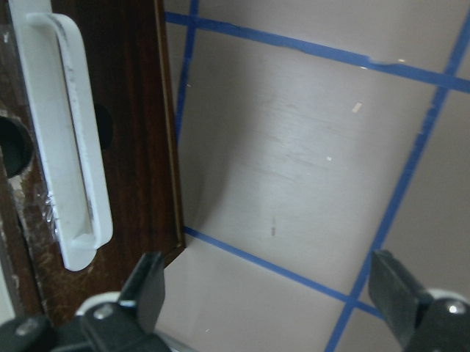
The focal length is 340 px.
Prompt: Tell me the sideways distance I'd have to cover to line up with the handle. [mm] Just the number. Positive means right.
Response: -136

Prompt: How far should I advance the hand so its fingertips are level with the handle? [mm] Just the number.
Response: 89

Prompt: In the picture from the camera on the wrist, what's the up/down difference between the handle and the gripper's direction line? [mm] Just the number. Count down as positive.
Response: -40

